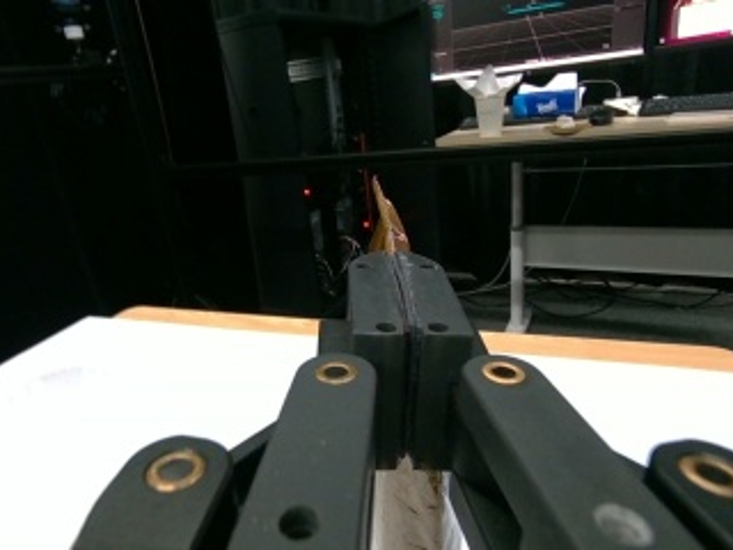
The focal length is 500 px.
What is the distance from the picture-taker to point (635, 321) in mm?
1759

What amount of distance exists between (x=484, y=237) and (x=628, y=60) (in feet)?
2.822

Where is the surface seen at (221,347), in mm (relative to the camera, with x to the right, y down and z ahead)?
(-172, 85, 583)

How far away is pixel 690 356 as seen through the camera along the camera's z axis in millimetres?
468

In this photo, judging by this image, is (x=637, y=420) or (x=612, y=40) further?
(x=612, y=40)

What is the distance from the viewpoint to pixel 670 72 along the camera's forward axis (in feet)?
4.998

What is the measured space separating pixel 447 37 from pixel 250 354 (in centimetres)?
128.1

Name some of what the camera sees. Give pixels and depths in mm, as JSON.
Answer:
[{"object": "tissue box", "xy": [548, 97], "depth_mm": 1312}]

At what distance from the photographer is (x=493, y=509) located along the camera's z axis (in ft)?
0.229

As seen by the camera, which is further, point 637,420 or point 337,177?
point 337,177

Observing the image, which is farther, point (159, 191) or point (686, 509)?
point (159, 191)

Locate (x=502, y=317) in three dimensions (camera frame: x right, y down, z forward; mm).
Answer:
(507, 158, 1880)

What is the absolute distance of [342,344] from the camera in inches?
3.57

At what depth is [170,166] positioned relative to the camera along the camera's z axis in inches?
59.91

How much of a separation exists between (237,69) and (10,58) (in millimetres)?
594

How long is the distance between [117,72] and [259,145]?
45.5cm

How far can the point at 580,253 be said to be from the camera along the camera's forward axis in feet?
5.441

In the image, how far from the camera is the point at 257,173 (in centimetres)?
137.4
